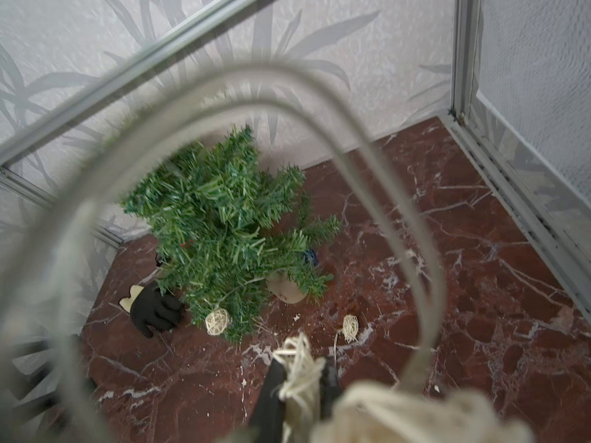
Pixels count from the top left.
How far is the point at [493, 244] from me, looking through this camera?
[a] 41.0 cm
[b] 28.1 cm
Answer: [a]
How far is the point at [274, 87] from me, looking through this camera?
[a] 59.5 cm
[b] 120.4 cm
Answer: [a]
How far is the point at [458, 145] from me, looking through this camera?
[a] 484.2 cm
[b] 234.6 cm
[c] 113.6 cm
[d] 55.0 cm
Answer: [d]
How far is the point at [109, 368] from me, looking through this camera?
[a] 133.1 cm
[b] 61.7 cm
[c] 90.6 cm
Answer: [b]
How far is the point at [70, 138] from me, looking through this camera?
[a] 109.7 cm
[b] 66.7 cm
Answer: [b]
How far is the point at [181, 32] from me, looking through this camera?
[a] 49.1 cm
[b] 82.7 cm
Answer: [a]
